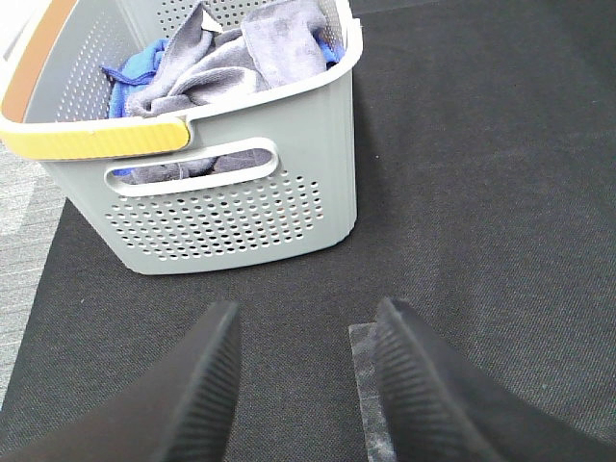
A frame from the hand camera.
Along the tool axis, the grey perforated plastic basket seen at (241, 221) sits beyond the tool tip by 10.1 in.
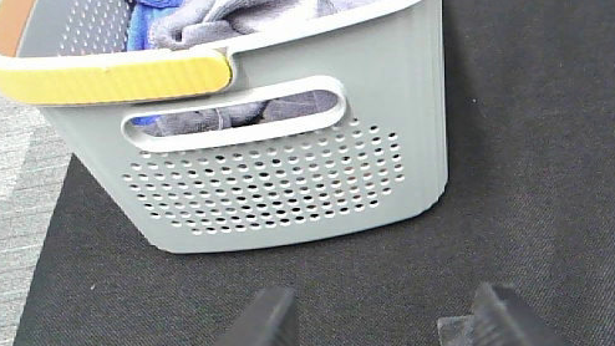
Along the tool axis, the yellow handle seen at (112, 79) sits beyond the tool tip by 7.3 in.
